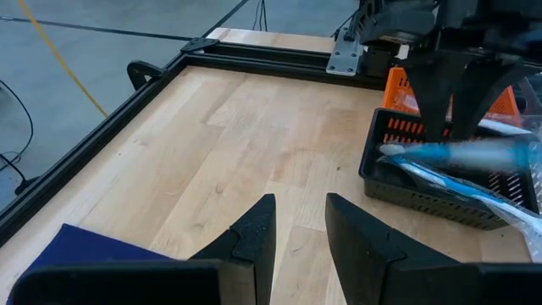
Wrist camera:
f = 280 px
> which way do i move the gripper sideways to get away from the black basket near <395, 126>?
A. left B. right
A
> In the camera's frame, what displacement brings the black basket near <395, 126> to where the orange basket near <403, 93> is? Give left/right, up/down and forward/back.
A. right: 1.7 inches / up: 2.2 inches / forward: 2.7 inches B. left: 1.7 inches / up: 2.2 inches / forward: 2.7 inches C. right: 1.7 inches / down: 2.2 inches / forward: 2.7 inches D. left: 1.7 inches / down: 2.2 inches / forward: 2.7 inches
A
